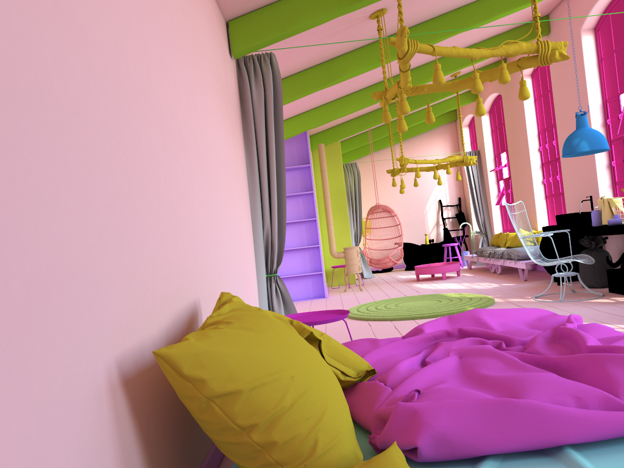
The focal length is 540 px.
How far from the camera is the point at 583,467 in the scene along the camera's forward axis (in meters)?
1.65

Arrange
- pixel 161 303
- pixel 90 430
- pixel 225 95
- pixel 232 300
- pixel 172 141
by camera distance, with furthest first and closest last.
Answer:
pixel 225 95 > pixel 172 141 > pixel 232 300 > pixel 161 303 > pixel 90 430

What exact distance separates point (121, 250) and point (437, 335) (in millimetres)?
1790

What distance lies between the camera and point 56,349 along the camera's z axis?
1.24 m

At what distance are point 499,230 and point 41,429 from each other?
12.4m

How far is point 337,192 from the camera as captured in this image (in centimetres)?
1156

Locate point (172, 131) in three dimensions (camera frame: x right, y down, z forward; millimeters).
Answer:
(-635, -494, 2453)

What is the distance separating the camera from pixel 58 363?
1.24 metres

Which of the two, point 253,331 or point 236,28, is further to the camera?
point 236,28

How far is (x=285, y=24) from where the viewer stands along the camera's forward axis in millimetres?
4531

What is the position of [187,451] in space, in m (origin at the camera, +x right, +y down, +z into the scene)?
(-0.49, 0.84, 2.14)

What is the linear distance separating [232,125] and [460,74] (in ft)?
24.2

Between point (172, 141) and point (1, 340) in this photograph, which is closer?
point (1, 340)

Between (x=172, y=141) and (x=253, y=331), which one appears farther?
(x=172, y=141)

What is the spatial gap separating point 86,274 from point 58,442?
43 centimetres

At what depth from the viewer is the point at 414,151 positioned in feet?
48.4

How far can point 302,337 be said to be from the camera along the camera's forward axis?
2.29 m

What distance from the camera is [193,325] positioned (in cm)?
244

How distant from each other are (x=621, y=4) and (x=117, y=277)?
7611 mm

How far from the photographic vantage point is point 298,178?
9.62 m

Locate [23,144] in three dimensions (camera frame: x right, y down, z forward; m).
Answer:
(-0.64, -0.21, 1.20)

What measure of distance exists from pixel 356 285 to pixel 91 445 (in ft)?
32.3

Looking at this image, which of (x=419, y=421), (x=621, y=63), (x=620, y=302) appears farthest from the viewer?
(x=621, y=63)
